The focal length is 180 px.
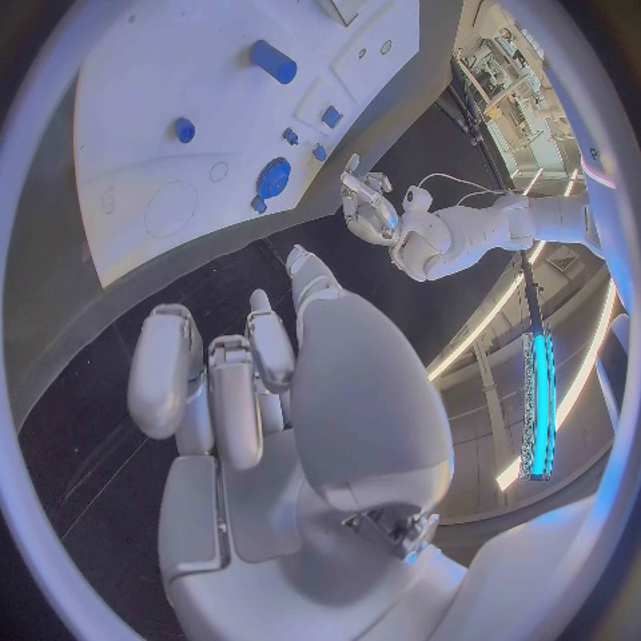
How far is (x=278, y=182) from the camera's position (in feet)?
0.797

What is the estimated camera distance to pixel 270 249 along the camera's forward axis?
3.430 ft

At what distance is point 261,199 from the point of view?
0.261 meters

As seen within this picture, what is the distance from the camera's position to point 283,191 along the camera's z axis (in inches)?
12.48

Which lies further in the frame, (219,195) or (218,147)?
(219,195)

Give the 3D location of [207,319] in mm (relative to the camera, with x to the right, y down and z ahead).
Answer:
(-470, -3, 716)

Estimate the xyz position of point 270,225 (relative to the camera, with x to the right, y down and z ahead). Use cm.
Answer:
(-10.3, -17.8, 39.1)

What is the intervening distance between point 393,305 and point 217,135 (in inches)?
44.24

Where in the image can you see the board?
[148,120]

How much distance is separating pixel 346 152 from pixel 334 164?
0.128 ft

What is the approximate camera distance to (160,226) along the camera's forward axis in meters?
0.146

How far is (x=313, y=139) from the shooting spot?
0.242 meters

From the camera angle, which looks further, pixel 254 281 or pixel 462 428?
pixel 462 428

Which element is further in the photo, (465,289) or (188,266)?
(465,289)

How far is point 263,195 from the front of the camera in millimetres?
247

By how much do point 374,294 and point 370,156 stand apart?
2.223 feet

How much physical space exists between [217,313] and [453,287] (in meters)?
1.392

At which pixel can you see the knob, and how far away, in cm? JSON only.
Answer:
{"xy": [274, 178], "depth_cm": 23.4}

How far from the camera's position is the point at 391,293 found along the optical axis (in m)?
1.056
